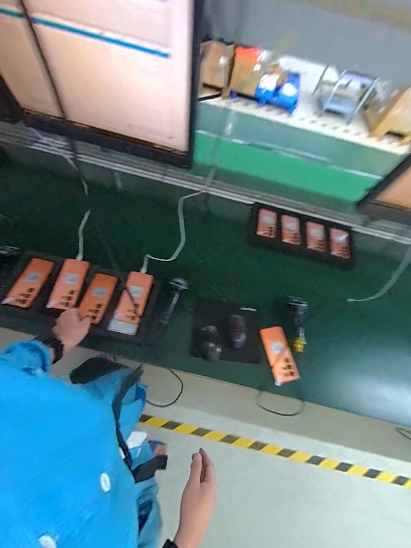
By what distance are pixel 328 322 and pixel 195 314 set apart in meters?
0.749

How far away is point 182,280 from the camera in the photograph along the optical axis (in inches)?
28.40

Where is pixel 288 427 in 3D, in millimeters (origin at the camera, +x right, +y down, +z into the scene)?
(449, 824, 1151)

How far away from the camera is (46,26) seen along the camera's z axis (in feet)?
0.994

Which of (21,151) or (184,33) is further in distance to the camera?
(21,151)

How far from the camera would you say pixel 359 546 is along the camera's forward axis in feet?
3.378

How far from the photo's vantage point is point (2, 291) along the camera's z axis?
68.7cm

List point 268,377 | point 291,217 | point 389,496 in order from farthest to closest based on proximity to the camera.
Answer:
point 389,496 > point 291,217 > point 268,377

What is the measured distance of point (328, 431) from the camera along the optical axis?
1139 millimetres

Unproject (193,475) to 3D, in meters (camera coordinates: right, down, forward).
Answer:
(-0.024, 0.413, 0.439)

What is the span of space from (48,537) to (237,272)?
717 mm

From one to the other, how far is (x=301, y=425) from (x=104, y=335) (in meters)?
1.138

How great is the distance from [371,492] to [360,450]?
0.192 metres

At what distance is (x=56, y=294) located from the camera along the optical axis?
680 millimetres

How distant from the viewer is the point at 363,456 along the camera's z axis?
45.29 inches

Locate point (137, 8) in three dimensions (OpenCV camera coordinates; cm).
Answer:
(-8.6, -33.6, 27.0)

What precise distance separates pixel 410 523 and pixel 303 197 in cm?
170.6

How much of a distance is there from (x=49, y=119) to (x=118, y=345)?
584mm

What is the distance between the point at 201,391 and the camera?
120.7 cm

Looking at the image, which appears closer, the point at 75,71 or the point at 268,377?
the point at 75,71

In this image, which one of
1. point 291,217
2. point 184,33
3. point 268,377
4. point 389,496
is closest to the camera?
point 184,33

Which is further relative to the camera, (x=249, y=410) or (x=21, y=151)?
(x=249, y=410)

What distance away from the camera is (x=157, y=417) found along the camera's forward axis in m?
1.154
